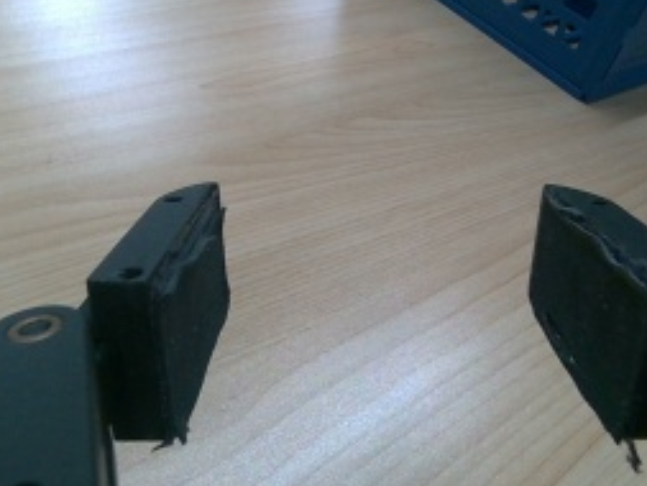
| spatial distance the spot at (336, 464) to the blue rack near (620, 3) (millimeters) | 278 |
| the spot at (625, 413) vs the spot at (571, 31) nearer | spot at (625, 413) |
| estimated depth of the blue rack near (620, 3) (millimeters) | 288 |
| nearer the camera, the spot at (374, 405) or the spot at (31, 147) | spot at (374, 405) |
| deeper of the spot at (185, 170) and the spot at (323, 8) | spot at (323, 8) |
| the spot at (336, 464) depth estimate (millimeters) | 165 |
